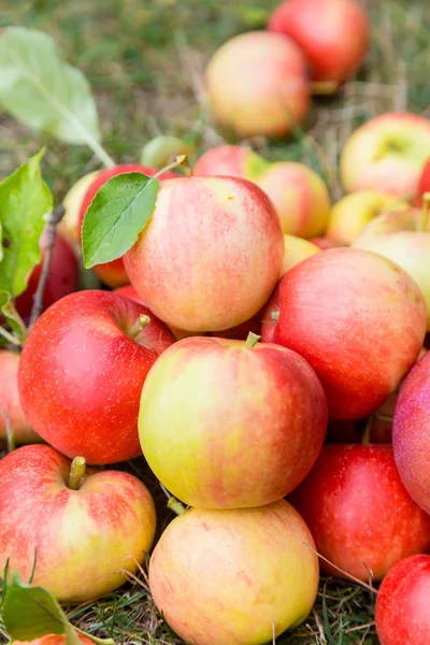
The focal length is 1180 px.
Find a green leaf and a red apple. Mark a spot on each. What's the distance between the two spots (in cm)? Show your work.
Green leaf: at (117, 216), depth ≈ 51.5 cm
Red apple: at (231, 423), depth ≈ 45.9 cm
Gap in the image plane ≈ 9.8 cm
Depth gap = 51.5 - 45.9 = 5.6 cm
Straight-line distance = sqrt(gap in the image plane^2 + depth gap^2) = sqrt(9.8^2 + 5.6^2) = 11.3 cm
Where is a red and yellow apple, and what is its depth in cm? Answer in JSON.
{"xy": [235, 573], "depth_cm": 46.9}
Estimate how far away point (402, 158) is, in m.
0.744
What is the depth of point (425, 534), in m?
0.509
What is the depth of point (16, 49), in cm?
67.6
